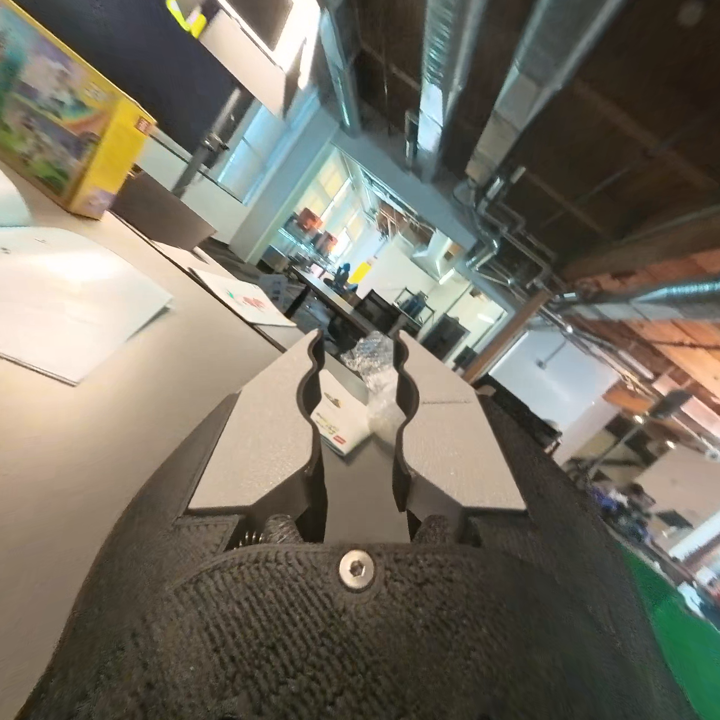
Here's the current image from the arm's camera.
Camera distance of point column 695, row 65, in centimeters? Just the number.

203.1

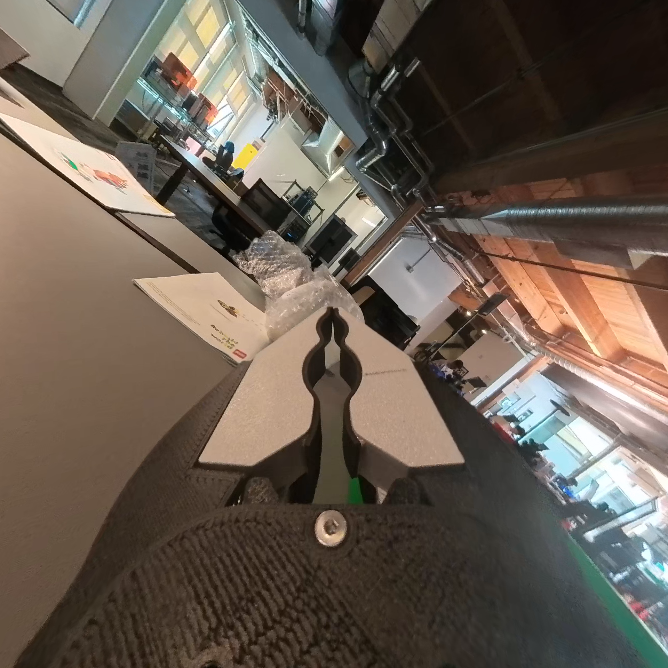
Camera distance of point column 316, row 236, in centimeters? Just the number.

202.9

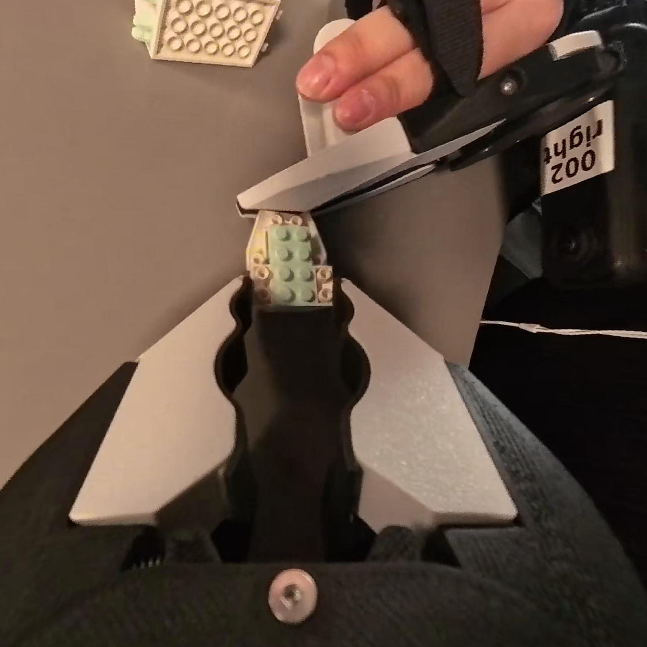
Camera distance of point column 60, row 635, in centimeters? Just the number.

4.5

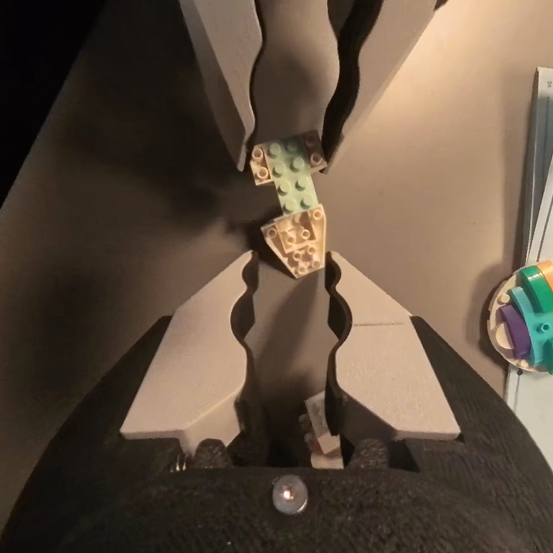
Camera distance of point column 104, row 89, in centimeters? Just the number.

15.1

